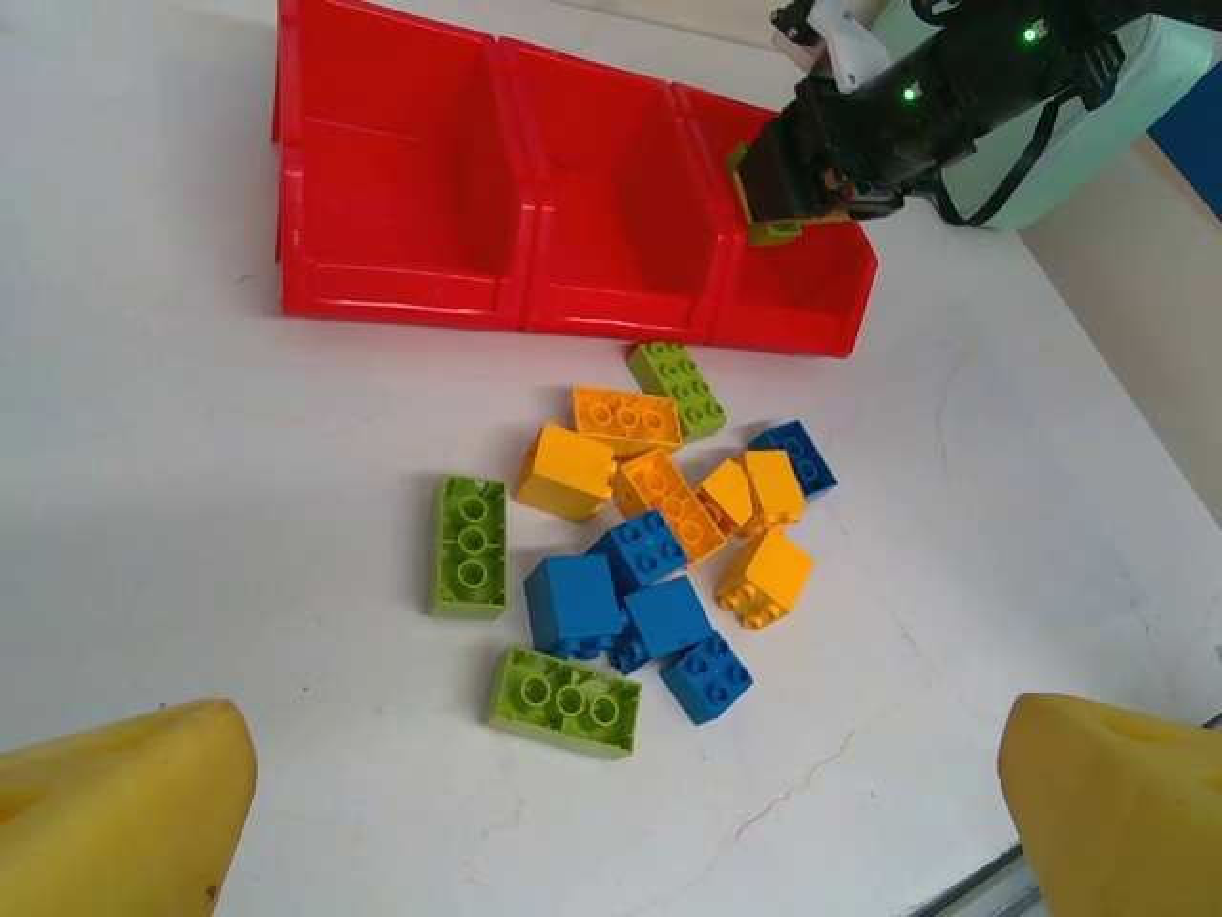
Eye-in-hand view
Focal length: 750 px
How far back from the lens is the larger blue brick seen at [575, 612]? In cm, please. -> Close to 33 centimetres.
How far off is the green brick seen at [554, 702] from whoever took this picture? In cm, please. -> 32 centimetres from the camera.
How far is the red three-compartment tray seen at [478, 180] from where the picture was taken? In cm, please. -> It's roughly 44 centimetres from the lens.
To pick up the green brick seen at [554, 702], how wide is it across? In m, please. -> Close to 0.03 metres.
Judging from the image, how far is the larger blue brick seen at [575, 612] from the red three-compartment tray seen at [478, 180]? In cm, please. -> 26 centimetres
